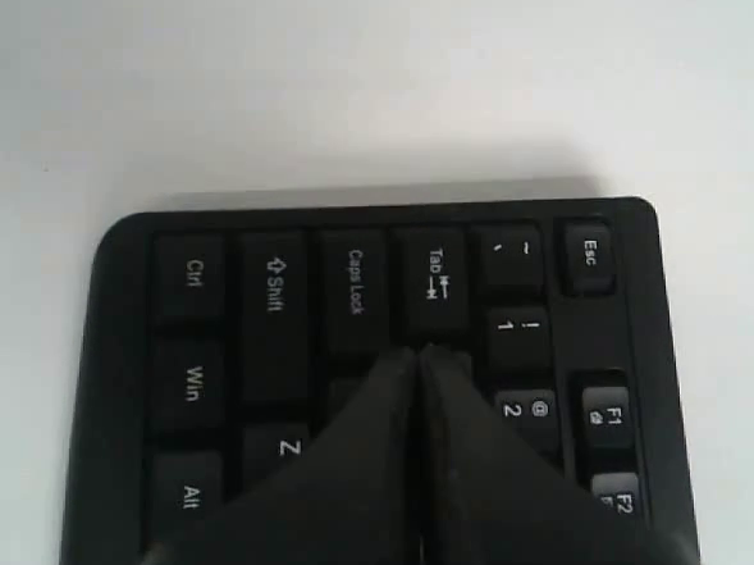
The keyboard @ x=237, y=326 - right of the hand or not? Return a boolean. false
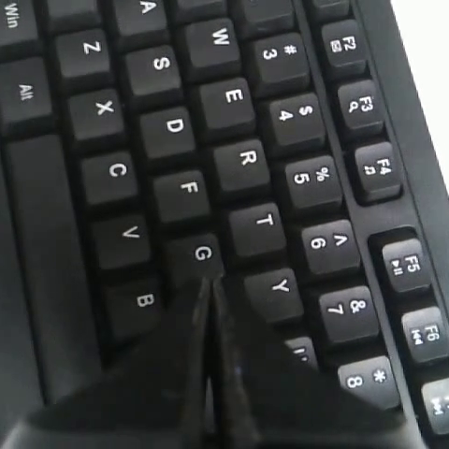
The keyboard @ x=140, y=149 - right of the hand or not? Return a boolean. false
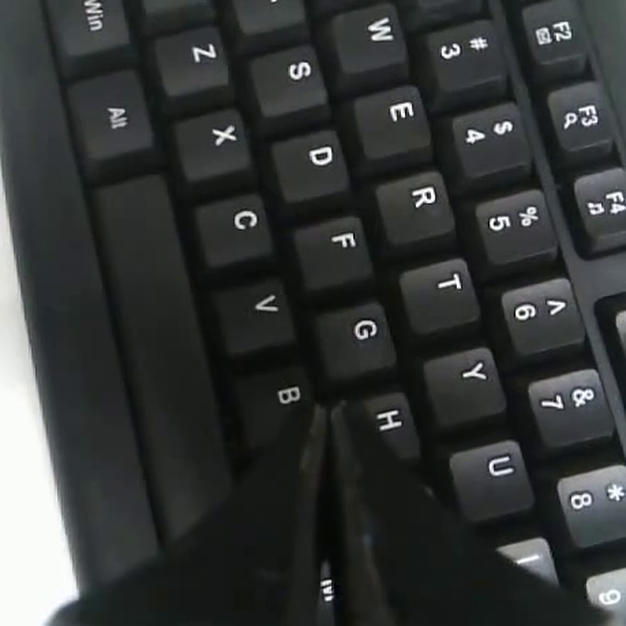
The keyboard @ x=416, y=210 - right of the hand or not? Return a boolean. true
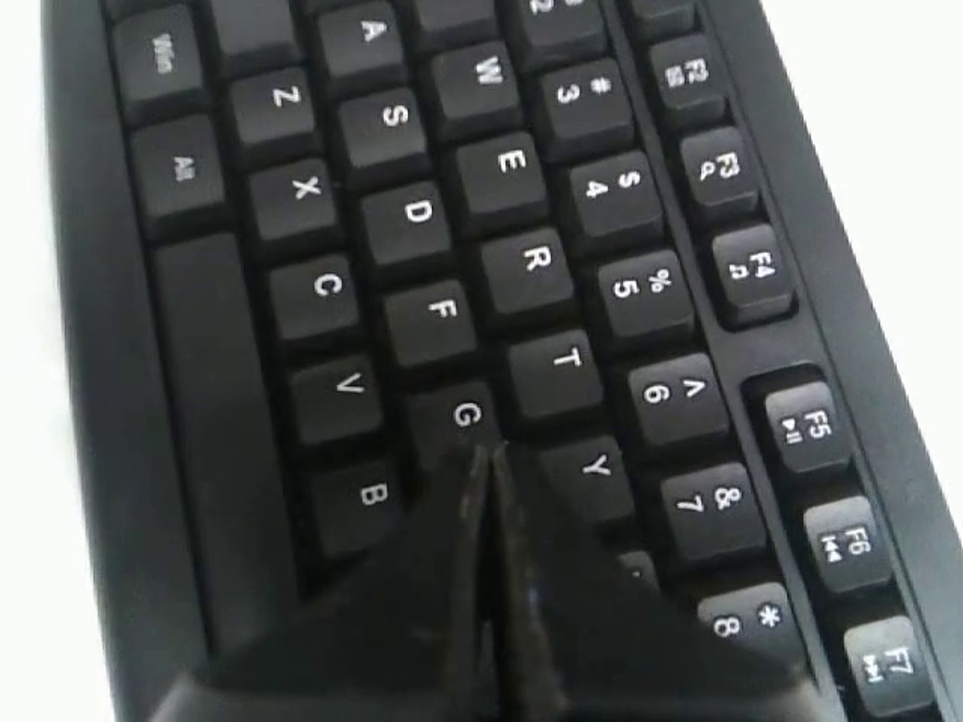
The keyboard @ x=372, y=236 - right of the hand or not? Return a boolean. false
